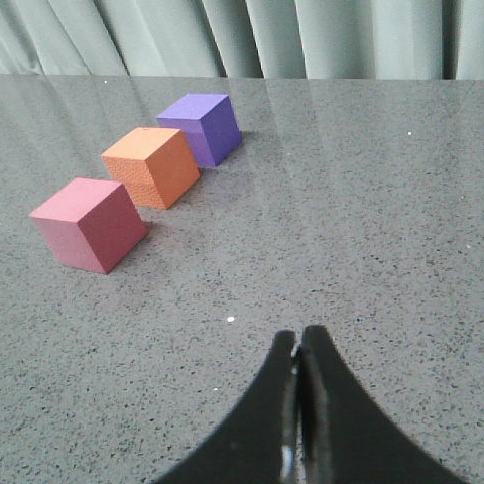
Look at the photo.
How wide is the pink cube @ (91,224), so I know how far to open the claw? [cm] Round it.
8 cm.
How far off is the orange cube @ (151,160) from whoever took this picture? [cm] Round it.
48 cm.
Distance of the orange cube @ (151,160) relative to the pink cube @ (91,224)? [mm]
92 mm.
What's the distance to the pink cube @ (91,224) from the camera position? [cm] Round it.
42 cm.
